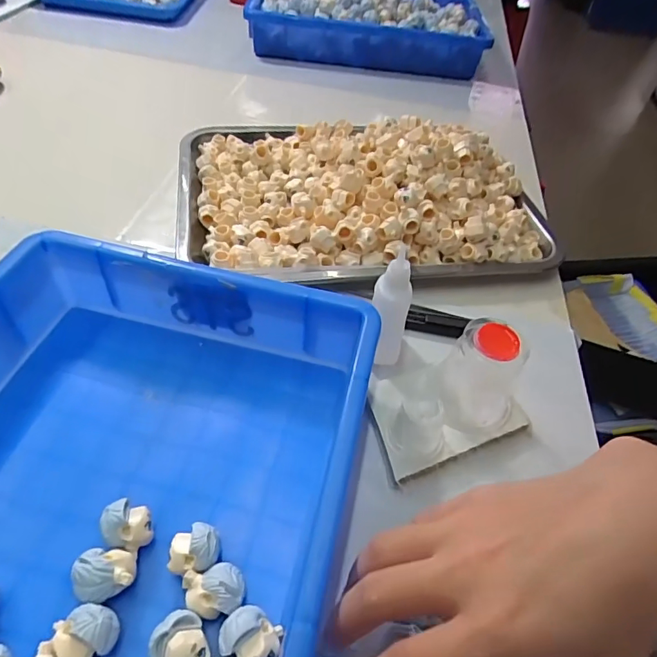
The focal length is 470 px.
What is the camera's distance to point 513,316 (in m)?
0.406

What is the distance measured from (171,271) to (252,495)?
15.4 centimetres

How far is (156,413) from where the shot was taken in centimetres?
30.7

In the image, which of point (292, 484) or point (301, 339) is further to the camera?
point (301, 339)

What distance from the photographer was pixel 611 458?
0.647 feet

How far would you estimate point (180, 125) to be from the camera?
0.808 meters

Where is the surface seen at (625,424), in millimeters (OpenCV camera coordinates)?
(352, 113, 561)

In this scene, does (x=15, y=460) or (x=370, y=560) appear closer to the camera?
(x=370, y=560)

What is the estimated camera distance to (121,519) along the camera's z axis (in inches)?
9.48

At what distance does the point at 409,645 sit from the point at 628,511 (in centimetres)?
9.4

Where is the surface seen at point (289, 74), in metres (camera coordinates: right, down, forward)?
(-0.057, -0.372, 0.694)

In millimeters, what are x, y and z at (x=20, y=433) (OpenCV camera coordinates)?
(-186, 63, 286)

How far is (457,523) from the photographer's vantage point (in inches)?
7.87

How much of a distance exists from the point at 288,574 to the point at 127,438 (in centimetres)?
12.8

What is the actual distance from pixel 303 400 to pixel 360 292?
0.120m

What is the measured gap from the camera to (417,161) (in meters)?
0.434

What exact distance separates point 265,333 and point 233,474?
0.101m

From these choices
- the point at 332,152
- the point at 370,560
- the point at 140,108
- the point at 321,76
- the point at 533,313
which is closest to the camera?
the point at 370,560

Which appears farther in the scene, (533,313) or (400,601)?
(533,313)

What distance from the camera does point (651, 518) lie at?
0.171 metres

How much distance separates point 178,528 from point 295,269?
0.691 ft

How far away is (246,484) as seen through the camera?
0.923 feet

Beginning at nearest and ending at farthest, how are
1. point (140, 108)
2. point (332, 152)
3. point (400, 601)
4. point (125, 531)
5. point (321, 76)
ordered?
point (400, 601)
point (125, 531)
point (332, 152)
point (321, 76)
point (140, 108)
